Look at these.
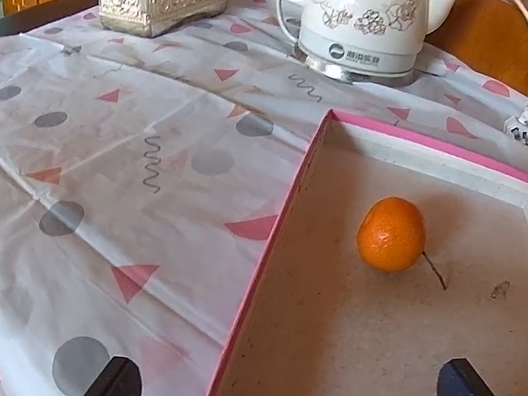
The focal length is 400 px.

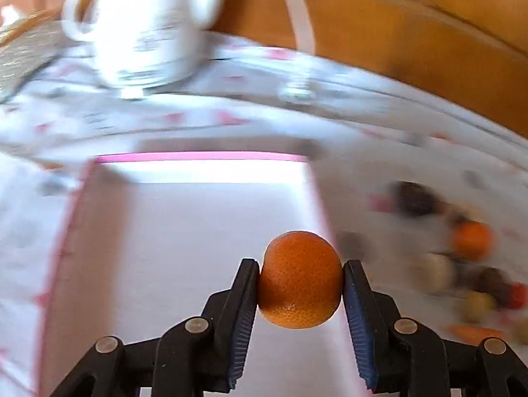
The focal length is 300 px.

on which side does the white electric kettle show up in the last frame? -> left
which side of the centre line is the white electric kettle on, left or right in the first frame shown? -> right
